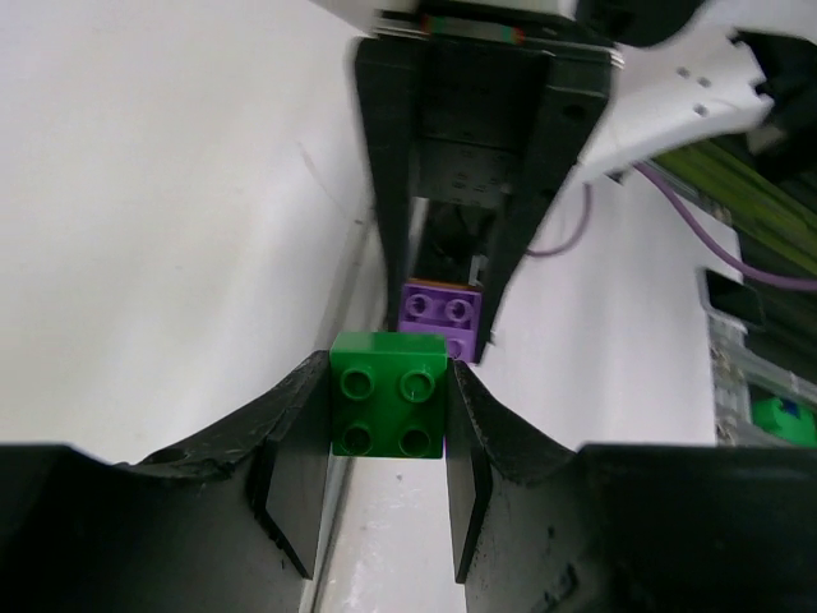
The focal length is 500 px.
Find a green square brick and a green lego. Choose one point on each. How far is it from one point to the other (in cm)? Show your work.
Green square brick: at (387, 373), depth ~ 13.6 cm
Green lego: at (787, 420), depth ~ 76.9 cm
Gap across the image ~ 61.2 cm
Depth gap = 76.9 - 13.6 = 63.3 cm
Distance = sqrt(gap across the image**2 + depth gap**2) = sqrt(61.2**2 + 63.3**2) = 88.0 cm
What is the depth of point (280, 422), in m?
0.092
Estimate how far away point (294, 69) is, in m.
0.572
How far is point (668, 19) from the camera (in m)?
0.226
